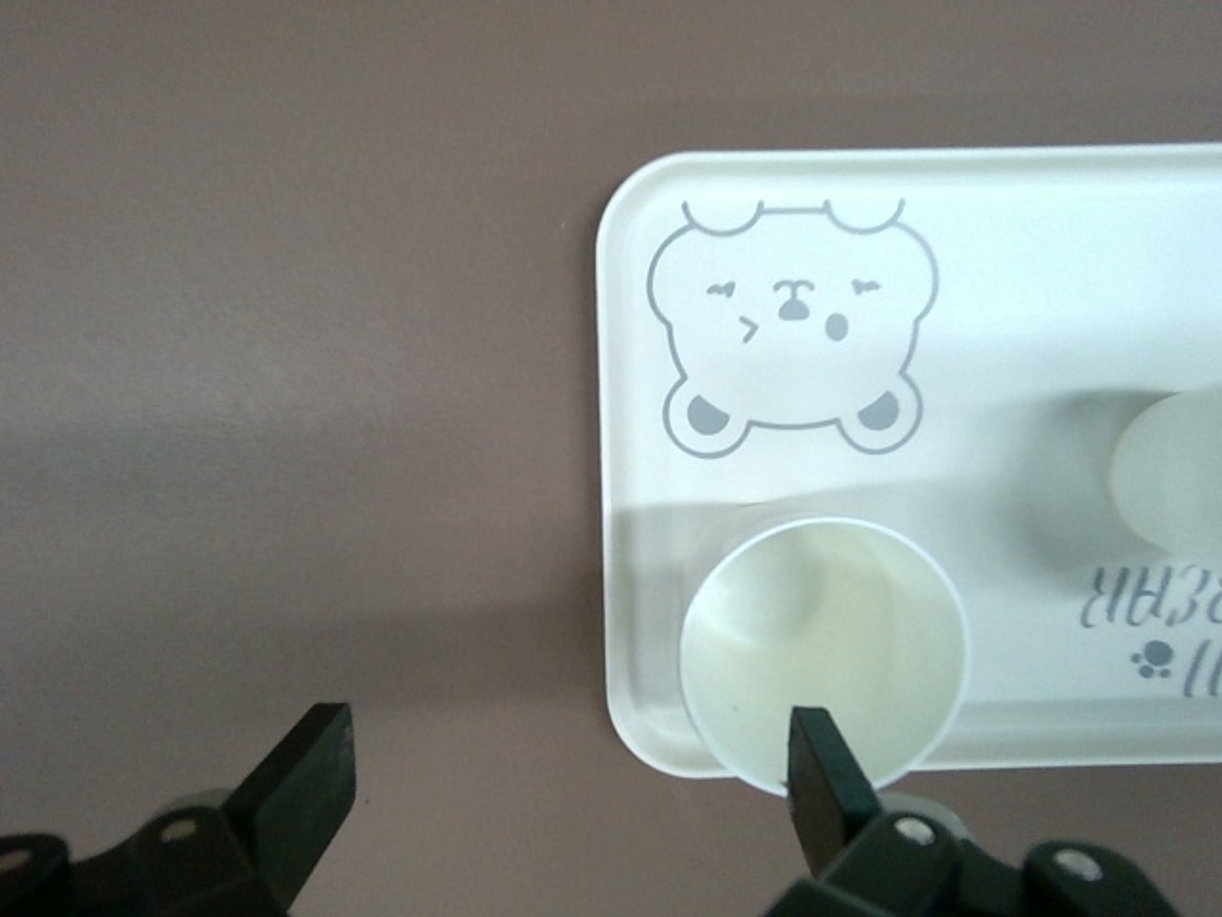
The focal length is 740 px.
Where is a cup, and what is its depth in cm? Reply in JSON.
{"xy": [1165, 482], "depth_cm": 24.4}
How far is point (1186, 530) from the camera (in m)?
0.24
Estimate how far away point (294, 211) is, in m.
0.26
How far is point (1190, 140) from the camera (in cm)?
26.1
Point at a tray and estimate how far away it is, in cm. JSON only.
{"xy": [1003, 300], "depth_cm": 26.4}
